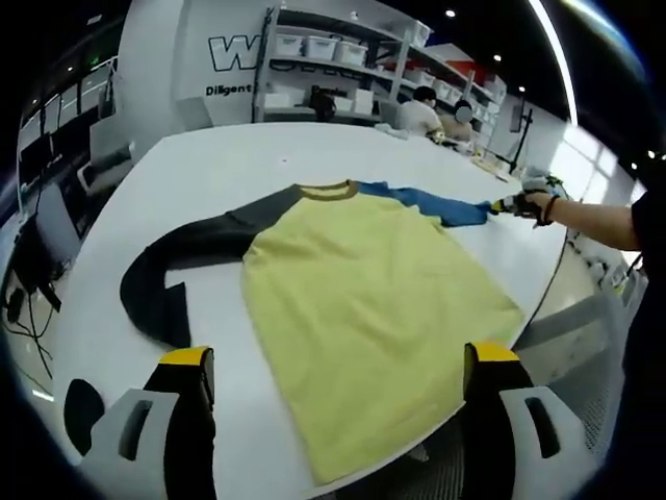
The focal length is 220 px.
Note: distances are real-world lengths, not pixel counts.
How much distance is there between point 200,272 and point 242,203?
16.2 centimetres

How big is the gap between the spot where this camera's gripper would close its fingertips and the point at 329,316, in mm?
99

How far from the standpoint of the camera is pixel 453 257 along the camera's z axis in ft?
1.086

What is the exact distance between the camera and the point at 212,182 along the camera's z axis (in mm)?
398

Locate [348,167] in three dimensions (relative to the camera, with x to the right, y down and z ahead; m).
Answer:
(0.028, -0.219, 0.556)

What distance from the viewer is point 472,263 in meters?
0.332

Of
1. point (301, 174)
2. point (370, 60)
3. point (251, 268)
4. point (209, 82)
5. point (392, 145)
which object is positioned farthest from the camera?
point (370, 60)

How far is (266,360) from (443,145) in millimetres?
1617

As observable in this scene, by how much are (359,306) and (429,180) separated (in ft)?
1.735

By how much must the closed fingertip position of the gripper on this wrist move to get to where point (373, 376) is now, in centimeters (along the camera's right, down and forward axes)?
(3.5, 6.6, 5.4)

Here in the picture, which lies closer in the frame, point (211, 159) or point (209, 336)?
point (209, 336)

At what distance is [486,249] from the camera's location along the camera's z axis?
0.379 meters

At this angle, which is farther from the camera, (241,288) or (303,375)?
(241,288)

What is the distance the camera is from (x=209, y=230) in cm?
26.8

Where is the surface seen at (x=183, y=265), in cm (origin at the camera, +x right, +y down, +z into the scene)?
(-19.8, 1.9, 23.3)

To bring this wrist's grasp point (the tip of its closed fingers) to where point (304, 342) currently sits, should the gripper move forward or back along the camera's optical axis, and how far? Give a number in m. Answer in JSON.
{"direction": "forward", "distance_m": 0.072}

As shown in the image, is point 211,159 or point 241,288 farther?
point 211,159

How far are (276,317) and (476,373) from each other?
18.7cm

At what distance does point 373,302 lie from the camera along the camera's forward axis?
0.242 metres

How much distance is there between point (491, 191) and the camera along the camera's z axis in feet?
2.418

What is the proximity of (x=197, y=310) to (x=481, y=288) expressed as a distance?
38.4 cm

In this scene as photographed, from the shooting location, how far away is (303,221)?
0.331m

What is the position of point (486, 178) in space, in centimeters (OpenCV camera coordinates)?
(75.9, -36.3, 89.8)

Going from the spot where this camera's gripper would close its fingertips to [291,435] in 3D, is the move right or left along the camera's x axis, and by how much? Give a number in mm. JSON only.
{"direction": "left", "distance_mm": 34}

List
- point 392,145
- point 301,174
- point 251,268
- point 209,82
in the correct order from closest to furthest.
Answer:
point 251,268 < point 301,174 < point 392,145 < point 209,82

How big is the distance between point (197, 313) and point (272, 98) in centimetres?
210.5

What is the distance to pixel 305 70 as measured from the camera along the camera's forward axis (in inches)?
78.54
